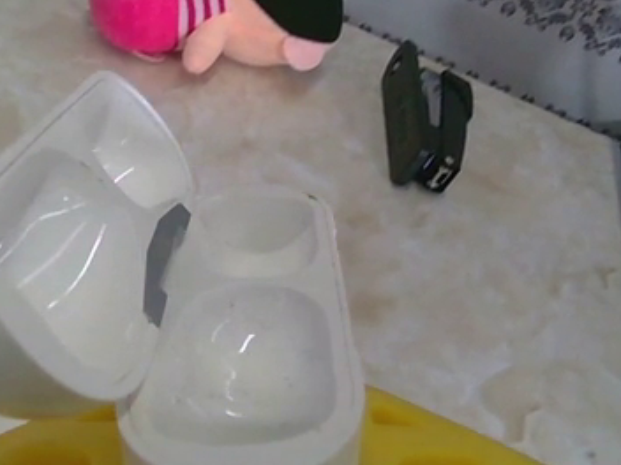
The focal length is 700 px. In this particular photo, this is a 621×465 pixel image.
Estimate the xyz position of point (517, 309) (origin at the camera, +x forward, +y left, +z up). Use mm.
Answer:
(406, -115, -42)

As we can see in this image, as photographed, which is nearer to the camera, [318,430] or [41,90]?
[318,430]

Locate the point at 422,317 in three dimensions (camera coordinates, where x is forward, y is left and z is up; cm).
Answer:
(37.4, -5.7, -4.4)

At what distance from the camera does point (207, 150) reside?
0.417 metres

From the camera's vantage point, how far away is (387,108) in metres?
0.518

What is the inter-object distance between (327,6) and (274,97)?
0.242 feet

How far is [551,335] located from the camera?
39.9 centimetres

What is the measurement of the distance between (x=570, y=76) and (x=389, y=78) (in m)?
0.243

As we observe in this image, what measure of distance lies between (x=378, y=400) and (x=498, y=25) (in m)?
0.658

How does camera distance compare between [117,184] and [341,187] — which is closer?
[117,184]

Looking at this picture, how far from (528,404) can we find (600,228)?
197 mm

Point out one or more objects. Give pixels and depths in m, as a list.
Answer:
- open charging case (217, 360): 0.067 m

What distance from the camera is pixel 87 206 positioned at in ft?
0.231

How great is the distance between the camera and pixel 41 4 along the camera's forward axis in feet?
1.575

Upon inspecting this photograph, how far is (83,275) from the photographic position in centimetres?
6.5

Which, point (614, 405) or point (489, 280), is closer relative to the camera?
point (614, 405)

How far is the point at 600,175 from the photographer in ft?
1.857

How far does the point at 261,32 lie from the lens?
46.9 centimetres
